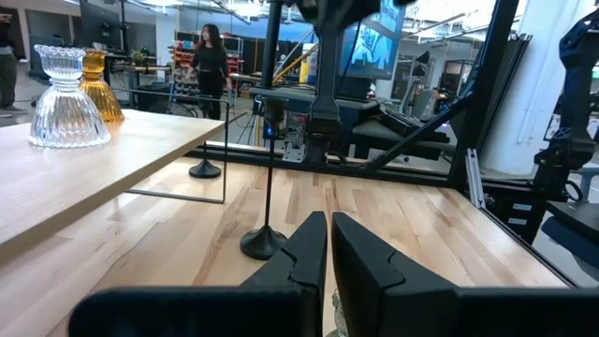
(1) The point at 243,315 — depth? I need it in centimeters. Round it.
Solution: Roughly 4 cm
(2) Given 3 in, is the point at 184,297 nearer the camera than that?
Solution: Yes
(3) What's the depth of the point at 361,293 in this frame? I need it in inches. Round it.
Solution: Roughly 3 in
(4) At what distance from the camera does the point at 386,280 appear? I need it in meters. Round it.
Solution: Roughly 0.06 m
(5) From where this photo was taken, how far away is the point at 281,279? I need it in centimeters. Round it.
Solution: Roughly 6 cm
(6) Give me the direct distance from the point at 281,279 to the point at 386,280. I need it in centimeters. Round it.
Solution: Roughly 2 cm
